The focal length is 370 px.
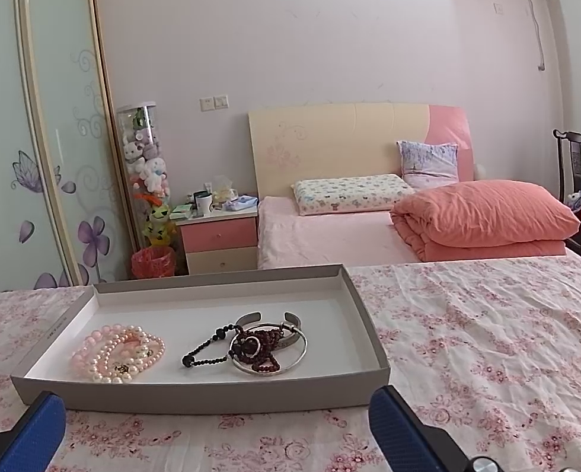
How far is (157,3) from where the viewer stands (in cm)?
194.5

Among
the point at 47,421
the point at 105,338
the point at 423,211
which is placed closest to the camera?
the point at 47,421

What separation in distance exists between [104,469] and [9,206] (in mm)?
1357

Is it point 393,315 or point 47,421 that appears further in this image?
point 393,315

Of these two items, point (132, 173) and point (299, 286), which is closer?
point (299, 286)

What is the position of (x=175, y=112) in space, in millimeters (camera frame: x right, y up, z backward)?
(-698, 804, -2170)

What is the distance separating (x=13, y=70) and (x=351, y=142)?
188.6 centimetres

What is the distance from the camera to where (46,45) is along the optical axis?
1.361m

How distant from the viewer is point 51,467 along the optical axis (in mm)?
184

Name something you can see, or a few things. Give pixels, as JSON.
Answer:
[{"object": "dark bead strand", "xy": [213, 350]}, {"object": "silver bangle", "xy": [278, 355]}]

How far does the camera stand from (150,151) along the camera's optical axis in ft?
6.685

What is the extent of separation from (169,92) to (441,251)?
6.043ft

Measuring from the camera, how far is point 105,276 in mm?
1860

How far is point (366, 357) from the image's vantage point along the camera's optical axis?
0.308 metres

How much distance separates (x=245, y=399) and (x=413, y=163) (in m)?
2.149

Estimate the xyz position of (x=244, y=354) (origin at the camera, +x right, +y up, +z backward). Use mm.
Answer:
(-40, -108, -320)

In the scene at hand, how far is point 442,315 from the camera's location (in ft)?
1.236

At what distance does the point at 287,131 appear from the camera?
219.5cm
